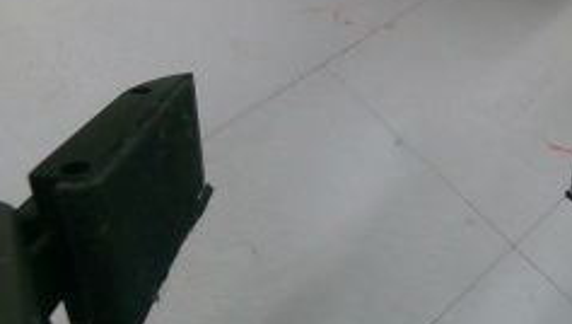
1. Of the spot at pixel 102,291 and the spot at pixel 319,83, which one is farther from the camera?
The spot at pixel 319,83, by depth.
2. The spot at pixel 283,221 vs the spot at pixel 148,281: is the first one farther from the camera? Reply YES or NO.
YES
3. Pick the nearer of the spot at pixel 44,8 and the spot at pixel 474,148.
Closer: the spot at pixel 474,148
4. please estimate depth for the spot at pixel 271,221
I'd say 16.3 cm.
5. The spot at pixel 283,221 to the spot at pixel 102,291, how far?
Estimated: 8.6 cm.
